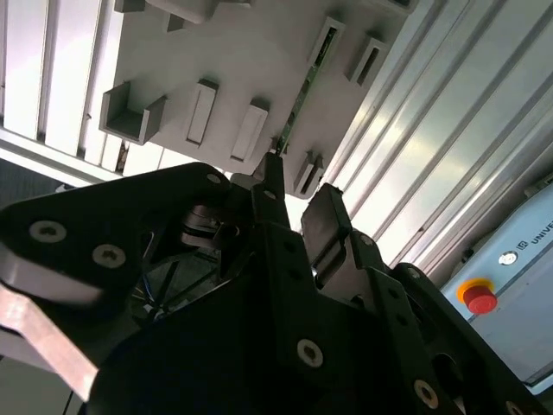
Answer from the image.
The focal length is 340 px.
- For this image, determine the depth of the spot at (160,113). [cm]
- Maybe 30.0 cm.
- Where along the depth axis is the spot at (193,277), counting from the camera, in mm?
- Depth: 1508 mm.
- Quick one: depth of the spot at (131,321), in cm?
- The depth is 7.0 cm.
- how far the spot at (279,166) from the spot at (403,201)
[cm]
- 24.5 cm
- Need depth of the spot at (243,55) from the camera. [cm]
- 28.0 cm from the camera.
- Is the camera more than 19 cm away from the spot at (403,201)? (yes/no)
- Yes.
